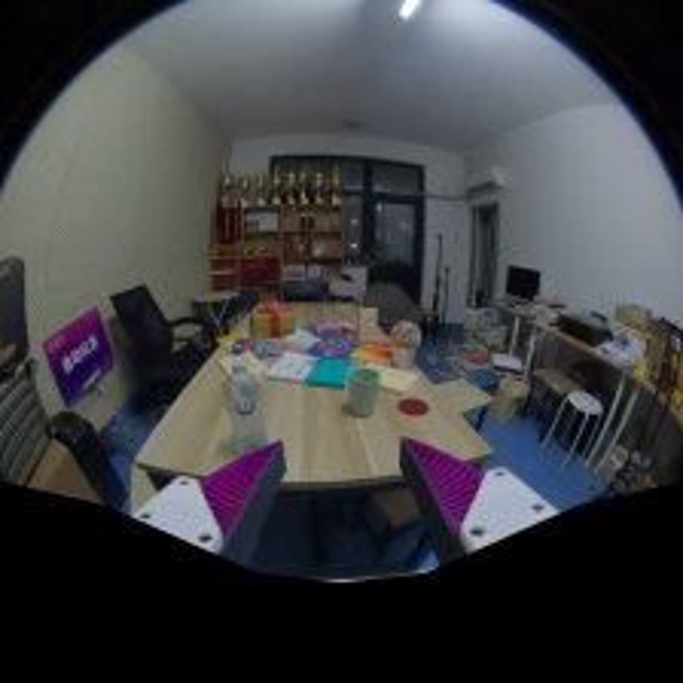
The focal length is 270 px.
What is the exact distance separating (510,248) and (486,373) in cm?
176.4

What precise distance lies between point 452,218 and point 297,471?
4434mm

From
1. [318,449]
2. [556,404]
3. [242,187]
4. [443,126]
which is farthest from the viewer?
[242,187]

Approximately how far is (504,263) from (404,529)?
3308 millimetres

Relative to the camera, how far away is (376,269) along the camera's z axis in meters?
3.98

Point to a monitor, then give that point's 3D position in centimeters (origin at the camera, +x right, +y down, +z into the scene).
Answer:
[525, 285], at (205.6, -61.8, 242.9)

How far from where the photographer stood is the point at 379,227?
376.9 centimetres

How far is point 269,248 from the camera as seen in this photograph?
137.91 inches

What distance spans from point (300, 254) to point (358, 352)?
8.980 ft

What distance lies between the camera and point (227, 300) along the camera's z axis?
3167 millimetres

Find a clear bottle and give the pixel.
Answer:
(242, 391)

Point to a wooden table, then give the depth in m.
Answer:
[306, 434], 0.605 m

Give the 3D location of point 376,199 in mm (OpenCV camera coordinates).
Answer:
(504, -2120, 3614)

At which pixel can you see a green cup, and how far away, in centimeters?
(361, 391), 66.2 centimeters

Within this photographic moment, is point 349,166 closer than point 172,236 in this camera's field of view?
No

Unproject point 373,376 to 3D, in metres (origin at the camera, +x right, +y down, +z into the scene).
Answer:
(0.081, 0.098, 0.708)

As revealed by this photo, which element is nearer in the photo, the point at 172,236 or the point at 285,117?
the point at 172,236

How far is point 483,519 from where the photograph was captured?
0.209 ft

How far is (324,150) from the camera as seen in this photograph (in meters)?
3.23

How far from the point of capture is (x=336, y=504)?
43.75 inches

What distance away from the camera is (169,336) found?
67.33 inches

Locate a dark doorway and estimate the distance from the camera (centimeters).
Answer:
(391, 233), 381.9 centimeters

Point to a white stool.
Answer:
(583,404)
